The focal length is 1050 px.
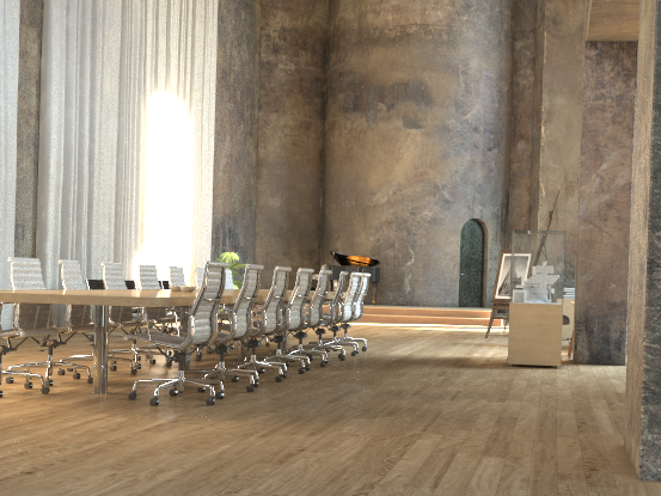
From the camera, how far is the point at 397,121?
2662 centimetres

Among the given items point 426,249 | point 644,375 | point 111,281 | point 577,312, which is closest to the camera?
point 644,375

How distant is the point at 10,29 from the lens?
49.1ft

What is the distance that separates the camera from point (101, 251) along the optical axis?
17.9 meters

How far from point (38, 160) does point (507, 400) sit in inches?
399

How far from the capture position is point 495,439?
6.11 metres

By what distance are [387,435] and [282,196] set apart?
21853 millimetres

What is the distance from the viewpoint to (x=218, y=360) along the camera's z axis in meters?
11.5

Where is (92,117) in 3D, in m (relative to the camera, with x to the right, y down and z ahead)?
(-3.87, -2.11, 17.53)

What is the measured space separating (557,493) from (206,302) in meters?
3.69

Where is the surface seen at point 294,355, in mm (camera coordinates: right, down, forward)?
(-354, 1075, 10431)

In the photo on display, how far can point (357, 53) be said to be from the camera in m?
27.3

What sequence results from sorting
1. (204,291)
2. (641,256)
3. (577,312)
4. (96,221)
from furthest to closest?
(96,221)
(577,312)
(204,291)
(641,256)

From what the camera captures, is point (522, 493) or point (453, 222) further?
point (453, 222)

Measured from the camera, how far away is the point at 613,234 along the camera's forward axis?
12.4 metres

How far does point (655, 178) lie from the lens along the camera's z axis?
4.93 meters

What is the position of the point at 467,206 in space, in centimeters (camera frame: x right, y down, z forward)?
(350, -105, 2667)

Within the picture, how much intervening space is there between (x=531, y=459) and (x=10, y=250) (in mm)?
11176

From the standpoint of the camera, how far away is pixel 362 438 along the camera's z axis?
6042 millimetres

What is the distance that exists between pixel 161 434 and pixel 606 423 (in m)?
2.97

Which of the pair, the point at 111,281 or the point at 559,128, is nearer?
the point at 111,281

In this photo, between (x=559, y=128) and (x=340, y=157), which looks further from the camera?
(x=340, y=157)

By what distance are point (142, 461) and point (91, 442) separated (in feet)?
2.17
